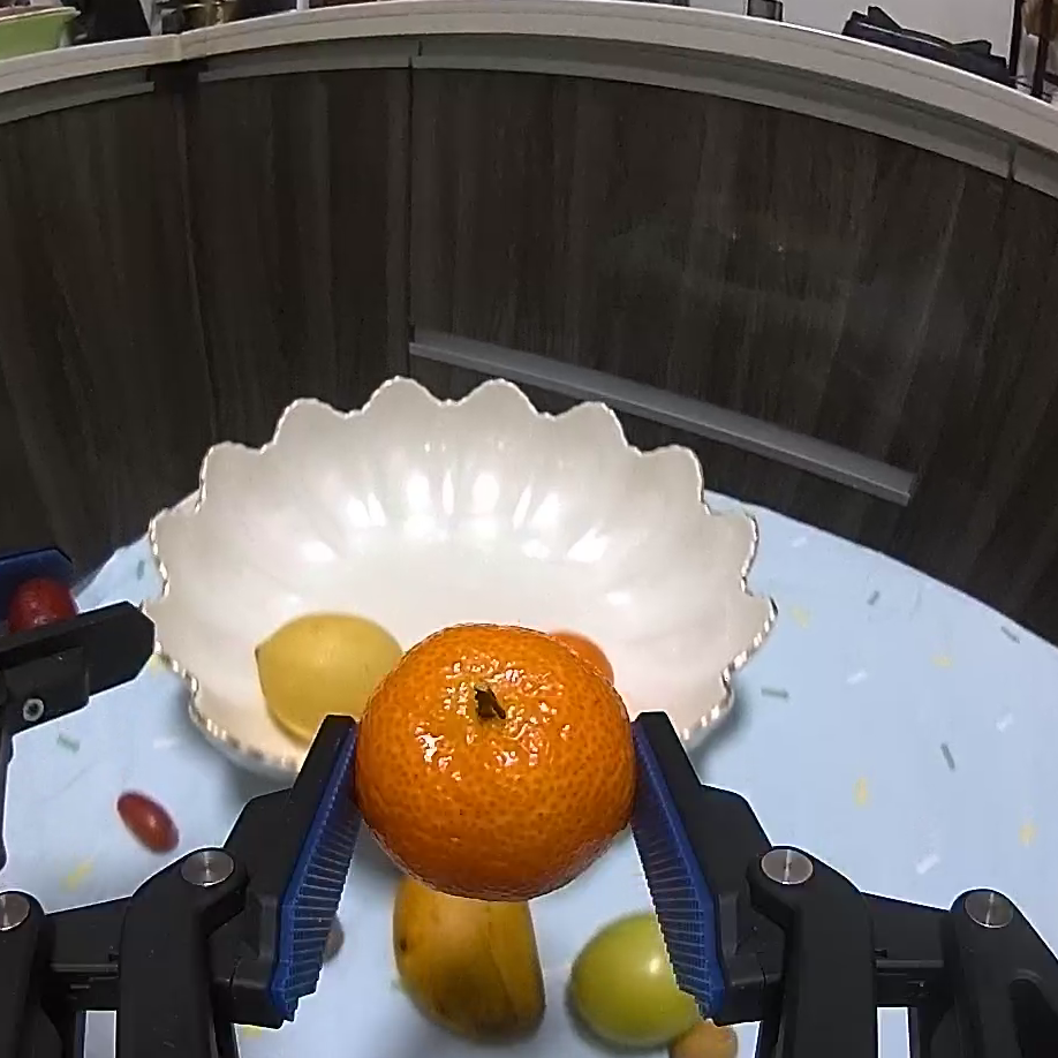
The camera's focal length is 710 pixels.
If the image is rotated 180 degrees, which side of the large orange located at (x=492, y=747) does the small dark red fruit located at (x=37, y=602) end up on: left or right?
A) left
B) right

B) right

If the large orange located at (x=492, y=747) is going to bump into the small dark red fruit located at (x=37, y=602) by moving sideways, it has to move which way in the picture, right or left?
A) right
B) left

B) left

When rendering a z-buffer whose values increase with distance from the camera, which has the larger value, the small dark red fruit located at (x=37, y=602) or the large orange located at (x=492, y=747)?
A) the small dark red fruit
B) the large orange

A) the small dark red fruit

